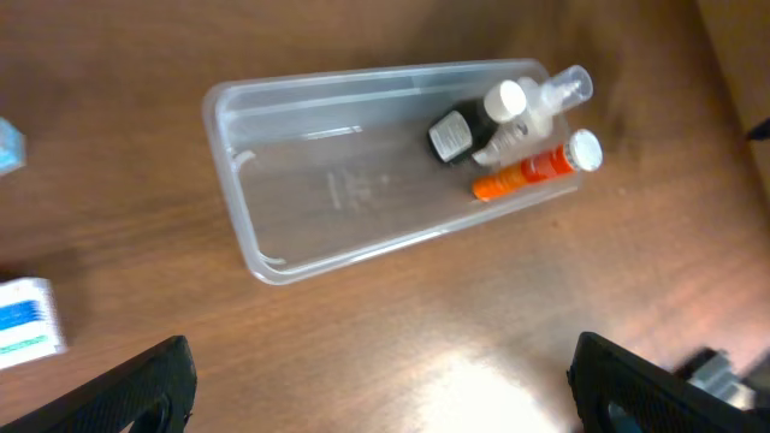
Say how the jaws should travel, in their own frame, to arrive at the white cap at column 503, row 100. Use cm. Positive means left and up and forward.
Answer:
-10.0, 1.5, 27.5
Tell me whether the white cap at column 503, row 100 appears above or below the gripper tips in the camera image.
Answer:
above
